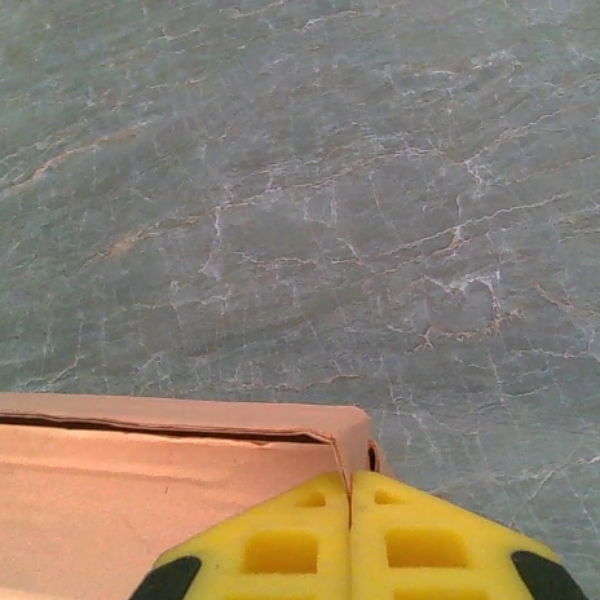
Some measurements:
fingertip-to-paper box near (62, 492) distance - 6.6 cm.
